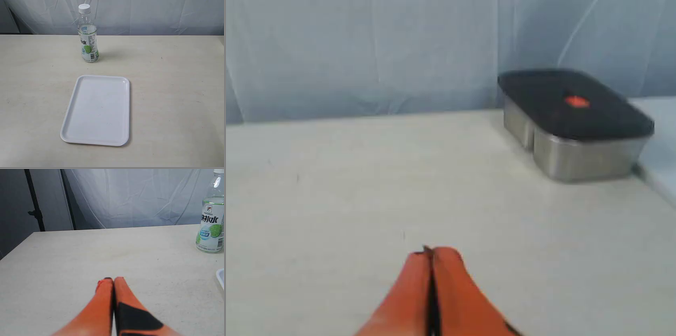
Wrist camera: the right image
> What is the fingertip distance to the black lid seen at (572, 121)? Reply in plain English.
The black lid seen at (572, 121) is 43.0 cm away.
